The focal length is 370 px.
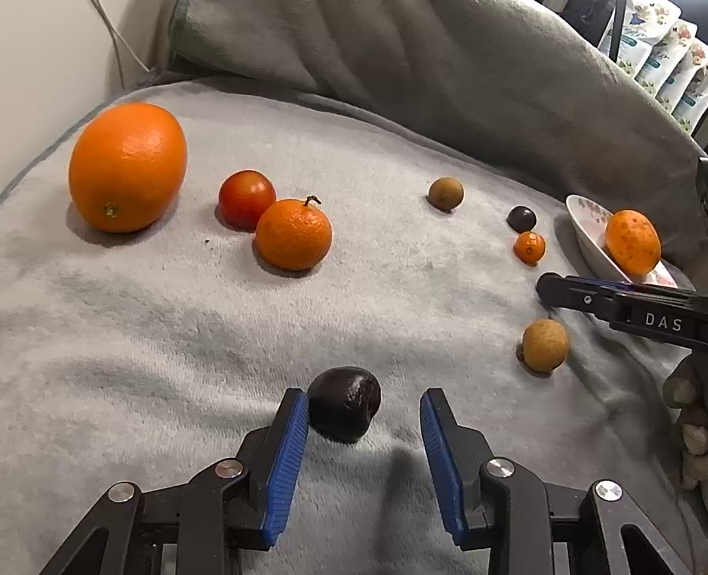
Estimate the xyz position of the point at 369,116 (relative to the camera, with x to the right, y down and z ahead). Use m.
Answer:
(0.015, -0.176, 0.350)

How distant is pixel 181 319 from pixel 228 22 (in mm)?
289

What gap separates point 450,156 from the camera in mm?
359

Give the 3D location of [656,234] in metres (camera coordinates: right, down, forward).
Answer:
(0.315, -0.060, 0.288)

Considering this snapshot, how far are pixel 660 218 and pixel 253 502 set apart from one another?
601 millimetres

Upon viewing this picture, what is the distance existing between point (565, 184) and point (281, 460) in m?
0.440

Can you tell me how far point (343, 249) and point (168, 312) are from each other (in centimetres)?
10.0

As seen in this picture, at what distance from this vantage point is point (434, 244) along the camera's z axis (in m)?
0.233

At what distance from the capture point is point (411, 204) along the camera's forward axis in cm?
26.0

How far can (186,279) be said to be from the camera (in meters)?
0.151

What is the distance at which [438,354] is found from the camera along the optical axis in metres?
0.166

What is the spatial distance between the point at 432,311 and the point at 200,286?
0.375 ft

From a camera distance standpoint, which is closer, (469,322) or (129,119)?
(129,119)

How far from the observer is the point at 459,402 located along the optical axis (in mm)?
150

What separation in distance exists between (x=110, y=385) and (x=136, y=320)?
0.099 ft

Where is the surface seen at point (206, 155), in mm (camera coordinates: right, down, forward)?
(-101, -91, 227)

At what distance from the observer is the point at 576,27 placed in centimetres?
33.2

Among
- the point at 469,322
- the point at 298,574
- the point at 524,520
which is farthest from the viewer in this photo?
the point at 469,322

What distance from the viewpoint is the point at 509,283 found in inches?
9.07

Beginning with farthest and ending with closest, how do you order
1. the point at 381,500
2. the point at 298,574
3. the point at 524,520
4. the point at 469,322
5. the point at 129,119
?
the point at 469,322, the point at 129,119, the point at 381,500, the point at 298,574, the point at 524,520

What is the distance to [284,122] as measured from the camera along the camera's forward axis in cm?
29.4

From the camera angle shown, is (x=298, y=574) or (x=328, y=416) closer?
(x=298, y=574)

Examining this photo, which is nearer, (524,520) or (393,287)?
(524,520)
